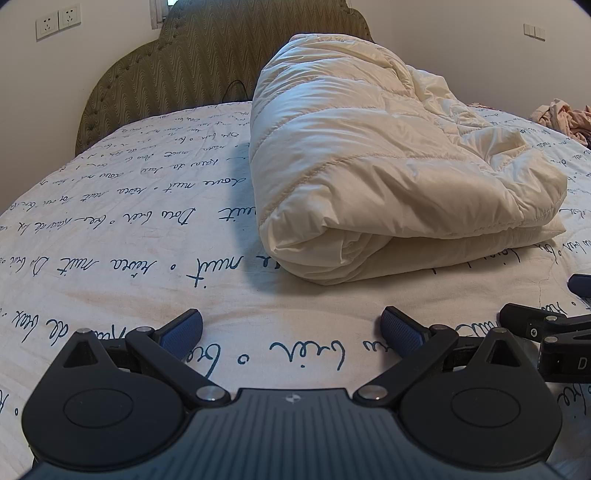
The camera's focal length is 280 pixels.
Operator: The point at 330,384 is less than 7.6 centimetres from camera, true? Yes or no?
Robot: No.
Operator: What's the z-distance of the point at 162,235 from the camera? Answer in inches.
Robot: ~8.5 inches.
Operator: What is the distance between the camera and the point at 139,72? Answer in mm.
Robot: ~706 millimetres.
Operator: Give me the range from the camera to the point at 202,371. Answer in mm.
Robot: ~124 millimetres.
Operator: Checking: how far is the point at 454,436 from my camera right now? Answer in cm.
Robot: ~4.0 centimetres.
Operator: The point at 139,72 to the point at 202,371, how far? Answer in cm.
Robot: ~99.5 centimetres.
